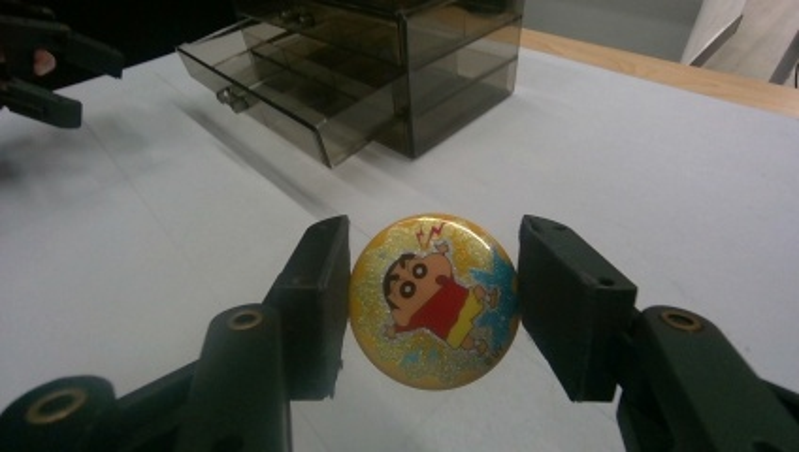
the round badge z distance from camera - 84mm.
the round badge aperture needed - 35mm.
